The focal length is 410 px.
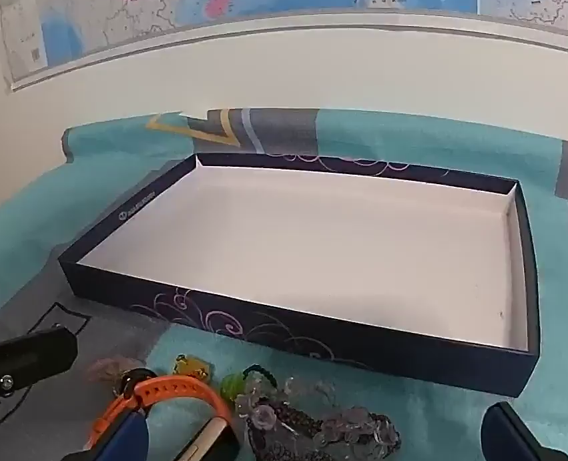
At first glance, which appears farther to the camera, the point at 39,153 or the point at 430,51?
the point at 39,153

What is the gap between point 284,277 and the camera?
259 millimetres

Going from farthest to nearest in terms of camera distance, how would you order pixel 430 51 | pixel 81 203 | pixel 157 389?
pixel 81 203
pixel 430 51
pixel 157 389

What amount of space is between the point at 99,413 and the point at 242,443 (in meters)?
0.082

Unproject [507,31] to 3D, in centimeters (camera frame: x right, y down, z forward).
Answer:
(20.3, -19.9, 31.5)

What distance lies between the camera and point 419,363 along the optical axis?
17.2cm

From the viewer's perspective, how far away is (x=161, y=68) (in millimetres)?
498

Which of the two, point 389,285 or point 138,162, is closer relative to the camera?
point 389,285

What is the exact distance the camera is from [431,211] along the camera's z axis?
31.0cm

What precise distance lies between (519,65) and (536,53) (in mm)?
23

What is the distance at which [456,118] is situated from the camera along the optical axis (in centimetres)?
38.0

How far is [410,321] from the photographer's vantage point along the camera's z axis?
0.696ft

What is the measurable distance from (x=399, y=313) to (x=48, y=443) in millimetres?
206

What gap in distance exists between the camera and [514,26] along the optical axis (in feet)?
1.014

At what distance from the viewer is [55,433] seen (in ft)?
0.564

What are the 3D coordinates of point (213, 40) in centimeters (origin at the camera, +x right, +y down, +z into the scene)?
(-8.5, -23.0, 44.9)

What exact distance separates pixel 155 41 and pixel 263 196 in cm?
29.5

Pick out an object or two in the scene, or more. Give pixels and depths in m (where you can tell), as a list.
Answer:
- purple bead bracelet [317, 439]
- dark blue box [284, 316]: 0.191 m
